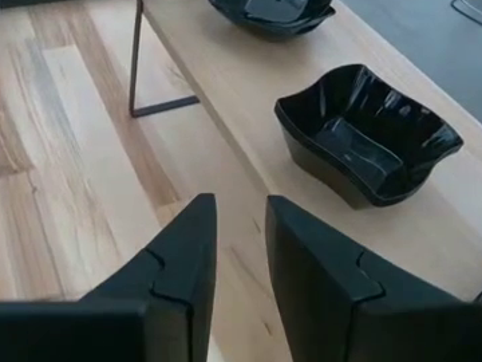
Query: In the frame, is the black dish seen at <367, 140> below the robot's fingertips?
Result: No.
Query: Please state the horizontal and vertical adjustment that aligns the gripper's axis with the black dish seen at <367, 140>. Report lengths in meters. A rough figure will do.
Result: The alignment correction needed for the black dish seen at <367, 140> in the gripper frame is 0.10 meters to the right and 0.05 meters down.
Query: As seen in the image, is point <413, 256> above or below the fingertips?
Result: Point <413, 256> appears below the fingertips in the image.
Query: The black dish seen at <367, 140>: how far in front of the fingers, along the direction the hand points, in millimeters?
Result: Close to 183 millimeters.
